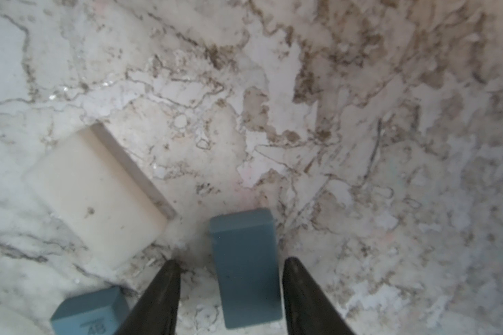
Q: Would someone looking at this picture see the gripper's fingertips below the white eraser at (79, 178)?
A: yes
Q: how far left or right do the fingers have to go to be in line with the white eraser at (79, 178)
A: 5.0 centimetres left
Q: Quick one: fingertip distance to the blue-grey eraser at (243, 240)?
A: 2.0 centimetres
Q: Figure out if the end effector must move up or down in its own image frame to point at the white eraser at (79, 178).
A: up
